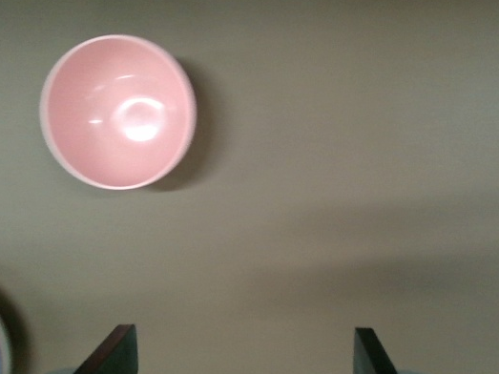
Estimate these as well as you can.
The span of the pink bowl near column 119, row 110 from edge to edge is 143 mm.
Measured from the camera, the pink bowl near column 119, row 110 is 371 mm away.
